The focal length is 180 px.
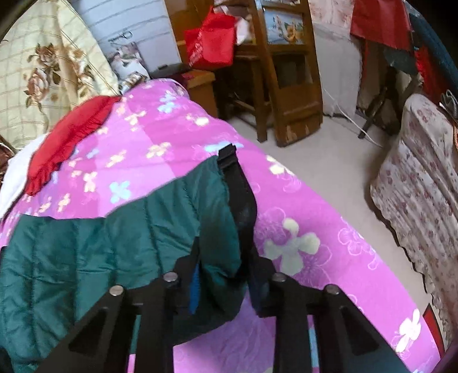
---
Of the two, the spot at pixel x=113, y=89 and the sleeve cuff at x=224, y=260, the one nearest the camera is the sleeve cuff at x=224, y=260.
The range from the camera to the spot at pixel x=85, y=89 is 19.6 inches.
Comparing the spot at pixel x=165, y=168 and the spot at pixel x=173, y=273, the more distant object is the spot at pixel x=165, y=168.
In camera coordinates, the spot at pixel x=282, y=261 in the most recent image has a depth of 5.0 inches.
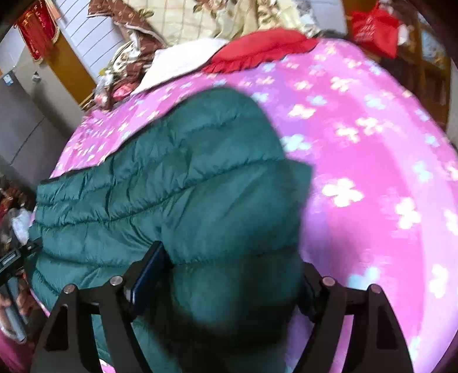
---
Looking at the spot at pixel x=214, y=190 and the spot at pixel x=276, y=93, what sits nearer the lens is the spot at pixel x=214, y=190.
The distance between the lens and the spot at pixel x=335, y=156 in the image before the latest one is 32.2 inches.
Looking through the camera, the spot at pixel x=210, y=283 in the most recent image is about 3.1 inches away.
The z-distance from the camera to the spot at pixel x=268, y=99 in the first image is 31.0 inches.
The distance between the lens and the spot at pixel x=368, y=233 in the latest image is 5.4 inches.
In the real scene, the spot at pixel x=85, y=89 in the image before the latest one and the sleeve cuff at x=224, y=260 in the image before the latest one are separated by 33.9 inches, point to point.
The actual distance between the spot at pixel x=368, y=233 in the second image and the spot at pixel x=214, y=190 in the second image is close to 6.3 inches.
